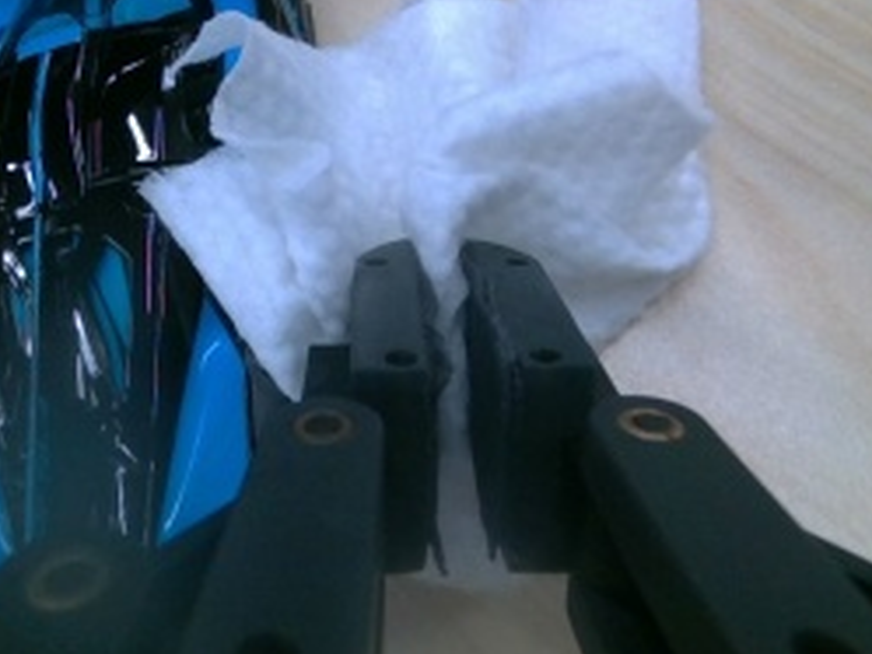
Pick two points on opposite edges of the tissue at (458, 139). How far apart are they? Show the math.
True size ~ 6.9 cm
Edge pixels: (145, 193), (701, 99)
Size in the image = sqrt((701 - 145)**2 + (193 - 99)**2) = 564 px
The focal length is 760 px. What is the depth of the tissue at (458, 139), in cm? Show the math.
Distance from the camera = focal length * true size / size in the image = 760 * 6.9 / 564 = 9.3 cm
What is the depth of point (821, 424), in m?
0.102
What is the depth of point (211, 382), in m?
0.088
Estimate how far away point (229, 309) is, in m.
0.089
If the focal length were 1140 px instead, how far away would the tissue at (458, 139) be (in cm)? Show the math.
Distance from the camera = focal length * true size / size in the image = 1140 * 6.9 / 564 = 13.9 cm
